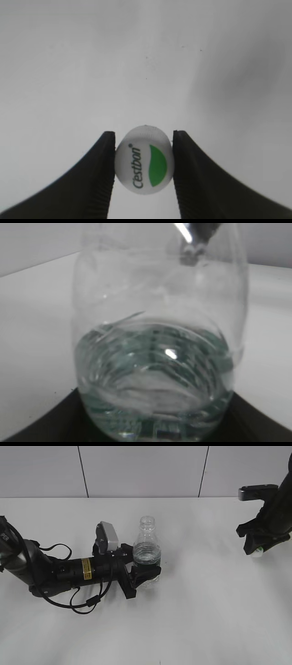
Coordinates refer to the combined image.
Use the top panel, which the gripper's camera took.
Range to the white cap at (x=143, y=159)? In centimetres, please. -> Estimated at 10.4 cm.
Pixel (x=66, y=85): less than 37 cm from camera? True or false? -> true
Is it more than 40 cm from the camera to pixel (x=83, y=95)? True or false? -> false
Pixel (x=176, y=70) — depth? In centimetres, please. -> I'd say 16.6 cm.
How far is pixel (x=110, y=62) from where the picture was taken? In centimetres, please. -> Roughly 16.6 cm.
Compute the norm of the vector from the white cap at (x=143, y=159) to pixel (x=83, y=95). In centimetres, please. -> 9.0 cm
